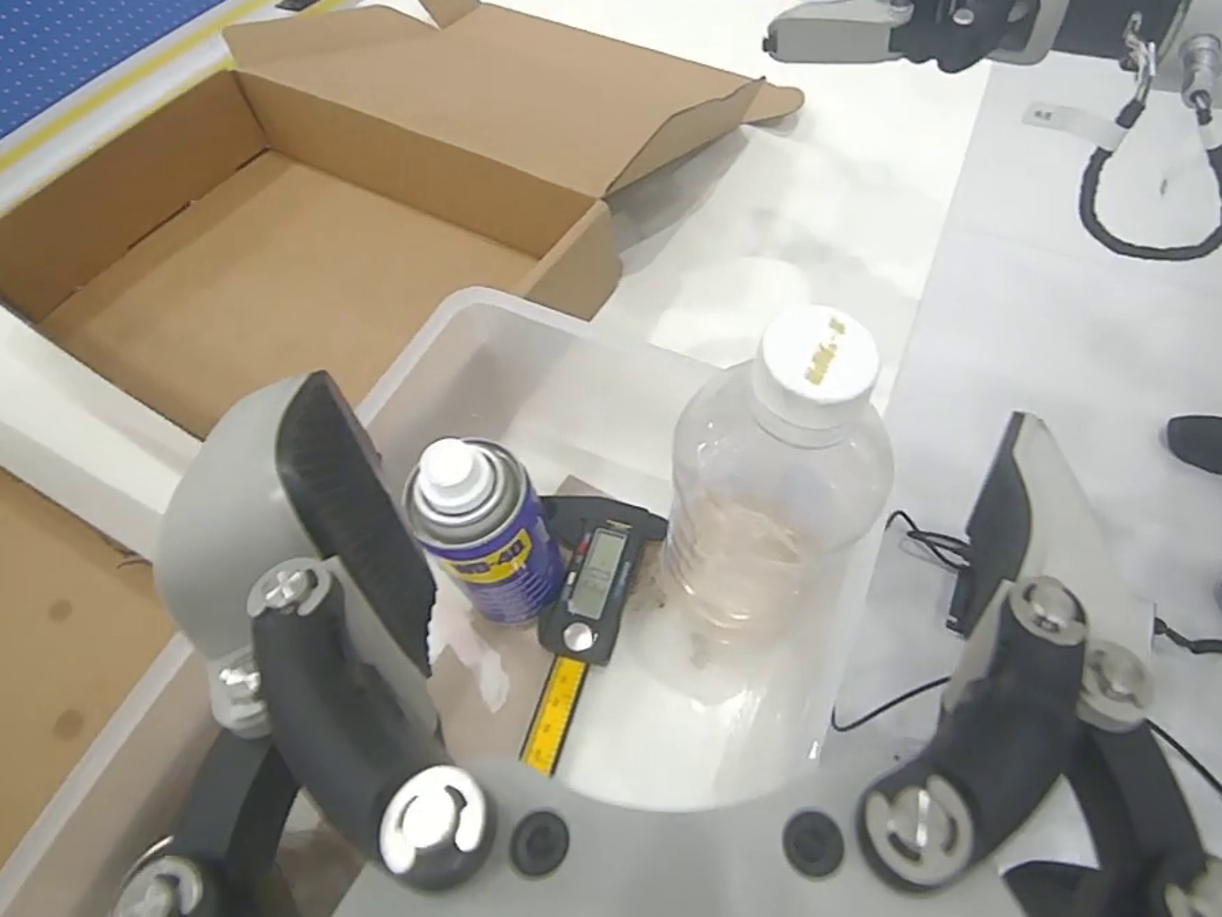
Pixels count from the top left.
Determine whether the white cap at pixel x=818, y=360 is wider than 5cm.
no
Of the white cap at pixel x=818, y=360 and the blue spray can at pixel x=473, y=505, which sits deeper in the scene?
the blue spray can
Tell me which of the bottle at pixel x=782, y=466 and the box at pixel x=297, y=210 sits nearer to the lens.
the bottle
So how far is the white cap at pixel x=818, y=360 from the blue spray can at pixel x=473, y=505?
approx. 126mm
